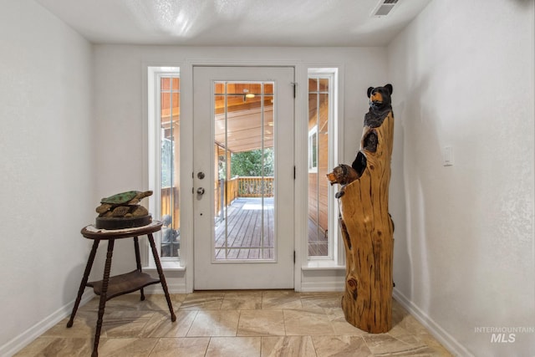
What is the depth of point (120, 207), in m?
1.837
